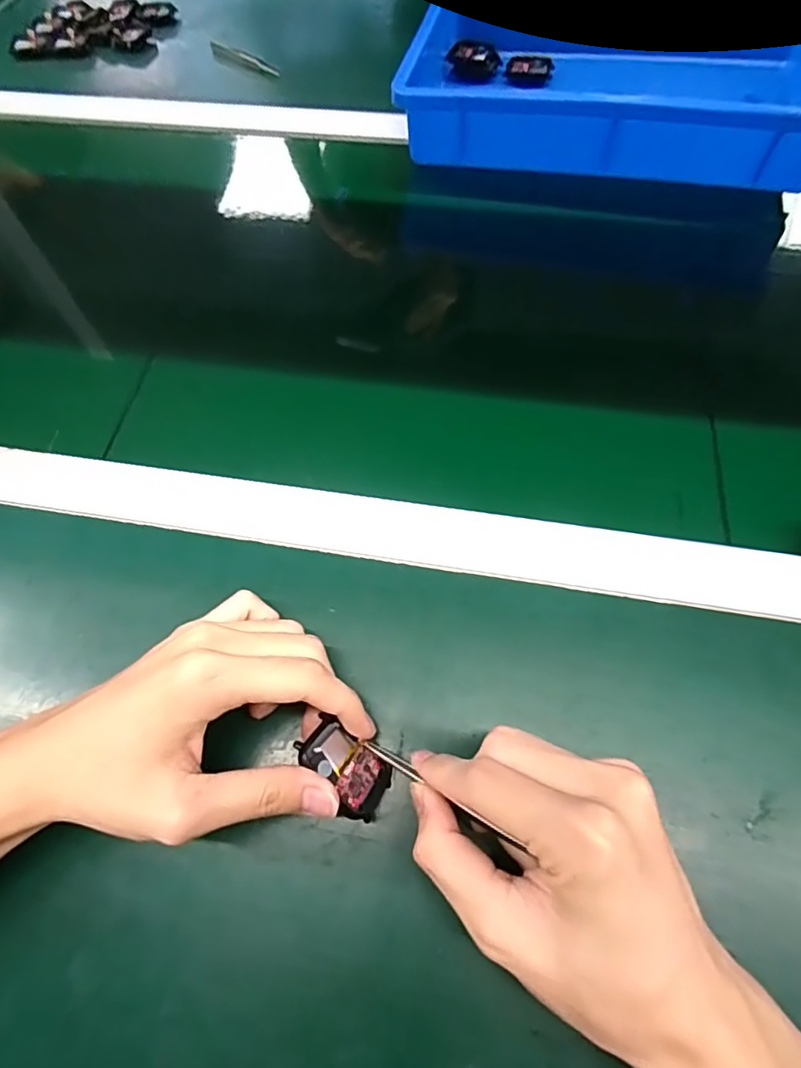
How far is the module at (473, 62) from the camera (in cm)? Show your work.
Edge pixels: (445, 61), (501, 61)
Actual size: about 5.9 cm
Size in pixels = 501 - 445 = 56 px
Focal length: about 530 px
Distance from the camera = focal length * actual size / size in pixels = 530 * 5.9 / 56 = 55.8 cm
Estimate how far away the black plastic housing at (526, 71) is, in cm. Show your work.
Edge pixels: (504, 71), (553, 71)
Actual size: about 5.1 cm
Size in pixels = 553 - 504 = 49 px
Distance from the camera = focal length * actual size / size in pixels = 530 * 5.1 / 49 = 55.2 cm
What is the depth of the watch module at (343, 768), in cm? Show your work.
Edge pixels: (294, 743), (375, 814)
Actual size: about 5.2 cm
Size in pixels = sqrt((375 - 294)^2 + (814 - 743)^2) = 108 px
Distance from the camera = focal length * actual size / size in pixels = 530 * 5.2 / 108 = 25.5 cm
